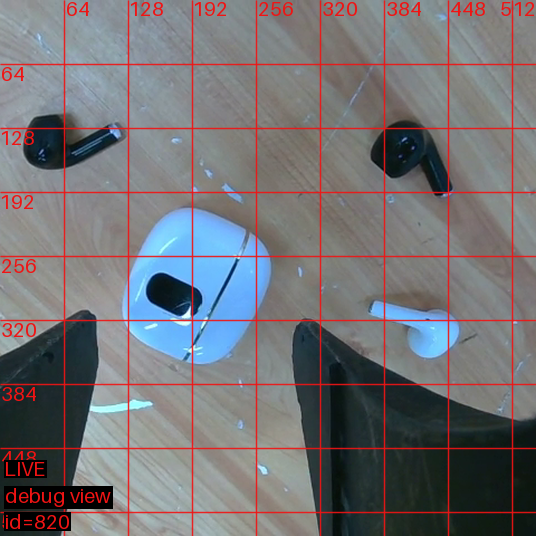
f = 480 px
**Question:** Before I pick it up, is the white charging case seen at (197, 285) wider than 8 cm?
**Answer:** no

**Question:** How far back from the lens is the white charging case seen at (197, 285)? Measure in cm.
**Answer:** 15.7 cm

